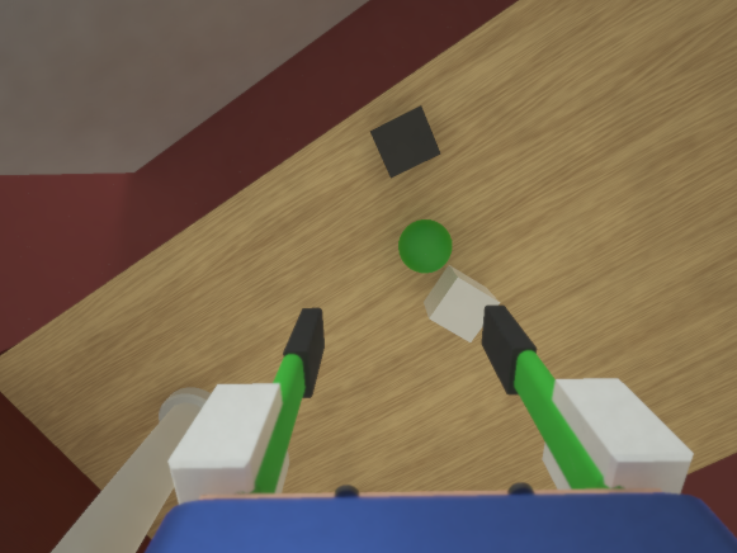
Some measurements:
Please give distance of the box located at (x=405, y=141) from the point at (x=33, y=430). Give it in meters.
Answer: 0.691
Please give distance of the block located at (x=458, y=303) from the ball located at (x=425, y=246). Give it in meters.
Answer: 0.083
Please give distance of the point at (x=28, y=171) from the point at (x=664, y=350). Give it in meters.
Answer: 1.260
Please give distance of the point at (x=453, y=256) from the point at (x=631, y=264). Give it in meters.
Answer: 0.239
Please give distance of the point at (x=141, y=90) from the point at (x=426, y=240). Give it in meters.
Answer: 0.763
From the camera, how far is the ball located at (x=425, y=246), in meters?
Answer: 0.449
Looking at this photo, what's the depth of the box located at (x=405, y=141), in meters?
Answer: 0.459
